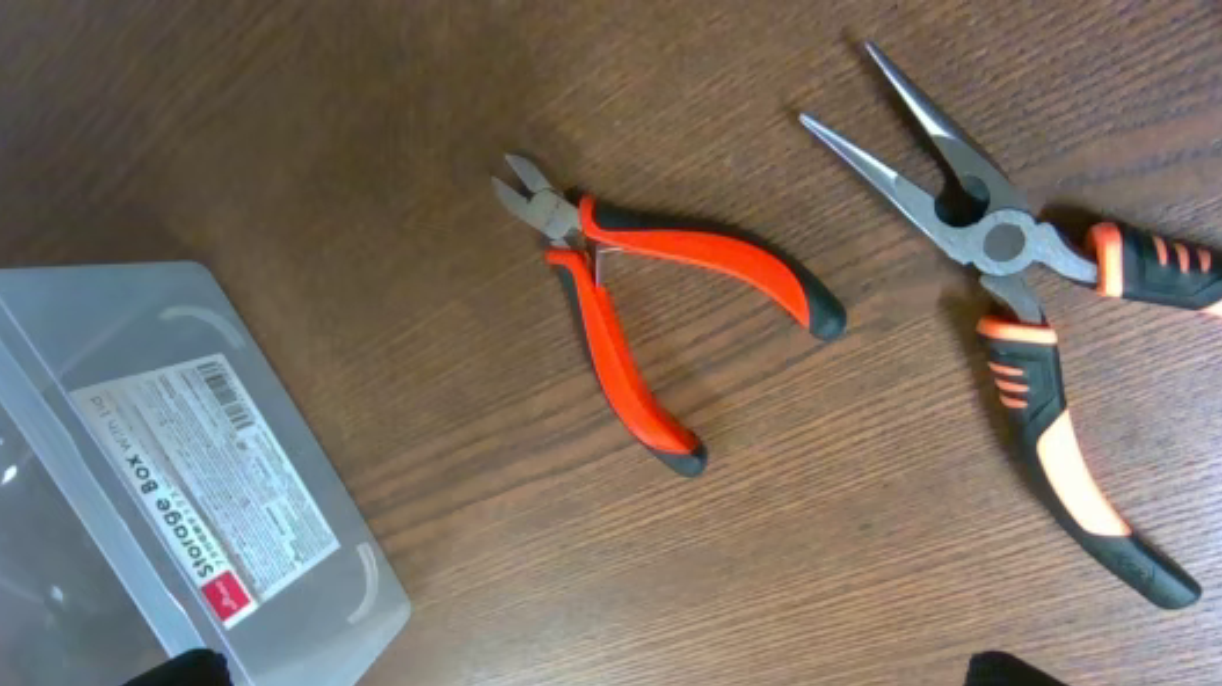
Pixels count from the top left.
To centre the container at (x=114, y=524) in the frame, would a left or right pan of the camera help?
left
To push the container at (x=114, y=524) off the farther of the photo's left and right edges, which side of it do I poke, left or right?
left
